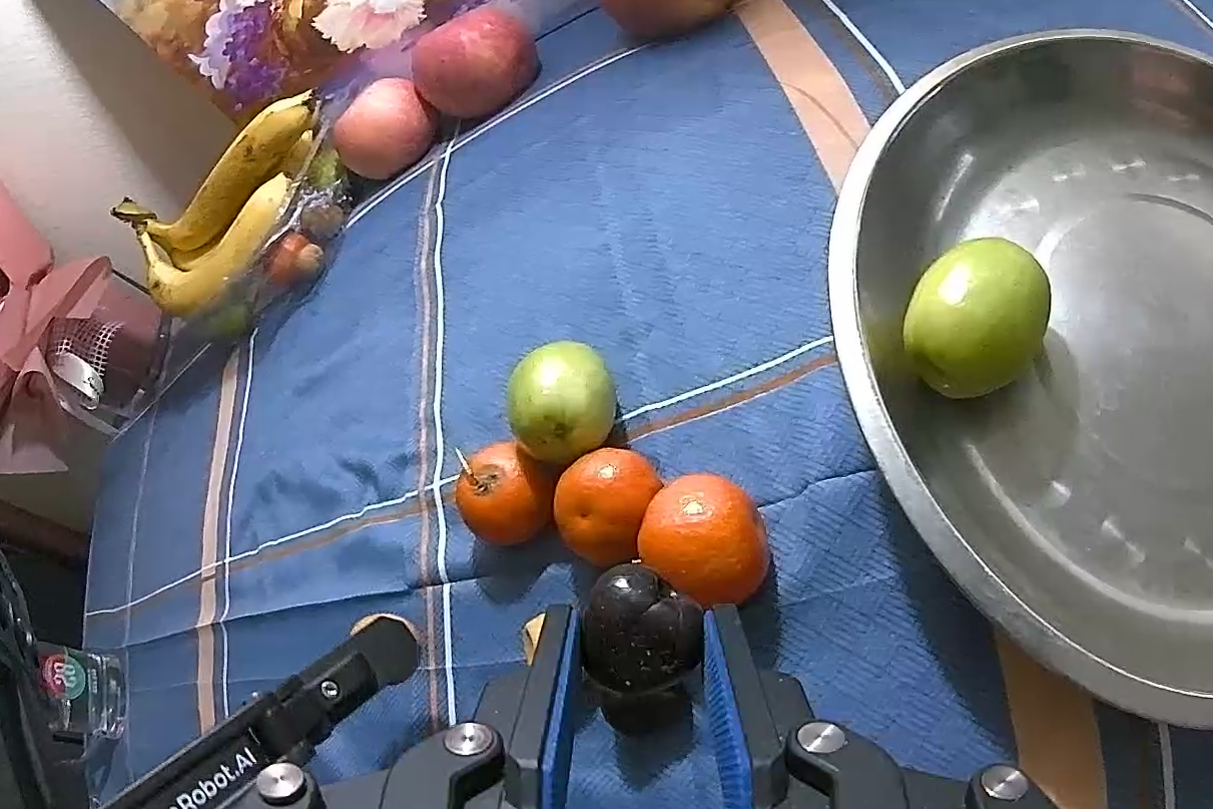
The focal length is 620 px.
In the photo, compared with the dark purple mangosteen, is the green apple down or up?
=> Up
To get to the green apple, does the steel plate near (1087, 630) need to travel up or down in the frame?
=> Up
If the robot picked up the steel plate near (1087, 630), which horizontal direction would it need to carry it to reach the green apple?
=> Left
